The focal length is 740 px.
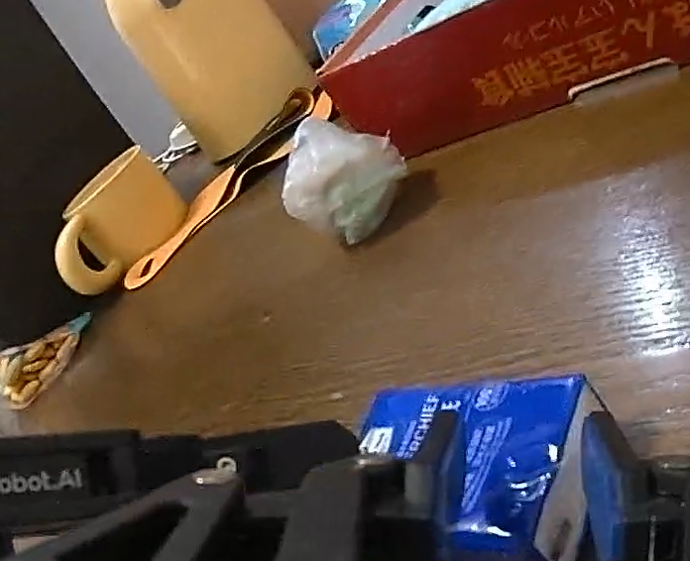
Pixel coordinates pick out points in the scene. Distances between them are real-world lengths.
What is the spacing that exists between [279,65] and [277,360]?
1.398 ft

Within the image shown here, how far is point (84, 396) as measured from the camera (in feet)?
1.606

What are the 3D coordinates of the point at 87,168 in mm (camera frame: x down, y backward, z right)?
(-106, -694, -258)

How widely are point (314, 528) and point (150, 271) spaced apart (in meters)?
0.537

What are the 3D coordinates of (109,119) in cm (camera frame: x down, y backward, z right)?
(-15.9, -72.2, -24.8)

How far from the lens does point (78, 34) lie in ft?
12.642

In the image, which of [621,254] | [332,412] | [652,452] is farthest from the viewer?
[332,412]

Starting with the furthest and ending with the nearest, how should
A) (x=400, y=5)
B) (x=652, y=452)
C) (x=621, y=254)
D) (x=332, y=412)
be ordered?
(x=400, y=5) → (x=332, y=412) → (x=621, y=254) → (x=652, y=452)

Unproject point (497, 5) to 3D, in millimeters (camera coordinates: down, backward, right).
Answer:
(-135, -339, 71)

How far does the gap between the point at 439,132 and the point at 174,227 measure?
0.312 metres

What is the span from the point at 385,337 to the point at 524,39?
0.544 ft

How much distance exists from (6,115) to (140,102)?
3.604 m

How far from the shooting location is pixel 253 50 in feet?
2.239

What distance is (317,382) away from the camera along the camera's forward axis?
315 millimetres

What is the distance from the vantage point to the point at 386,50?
1.265ft

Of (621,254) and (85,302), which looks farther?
(85,302)

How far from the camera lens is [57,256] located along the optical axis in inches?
23.29

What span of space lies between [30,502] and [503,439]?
0.102 metres

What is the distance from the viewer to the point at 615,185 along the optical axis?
0.934 ft

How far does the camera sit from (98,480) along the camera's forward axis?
14.8 centimetres

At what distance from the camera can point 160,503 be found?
90 millimetres

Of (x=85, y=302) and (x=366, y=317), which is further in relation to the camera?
(x=85, y=302)
